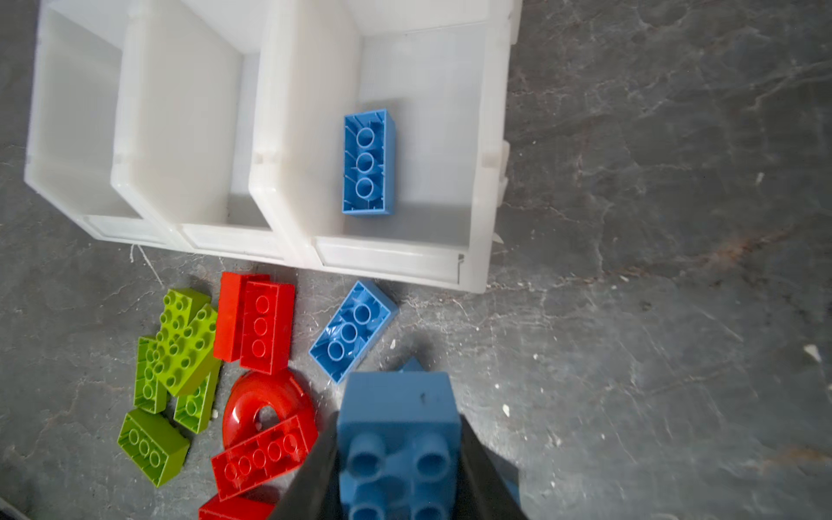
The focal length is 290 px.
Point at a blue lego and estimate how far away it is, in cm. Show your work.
Position in the image: (400, 425)
Edges: (338, 445), (459, 445)
Size in the image = 459 - 338 = 121 px
Real size ≈ 3.1 cm
Distance = focal length · real size / size in the image = 290 · 3.1 / 121 = 7.4 cm
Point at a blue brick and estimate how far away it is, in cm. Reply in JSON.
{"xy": [371, 127], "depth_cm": 20.0}
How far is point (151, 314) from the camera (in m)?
0.298
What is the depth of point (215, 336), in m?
0.227
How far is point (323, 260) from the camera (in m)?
0.191
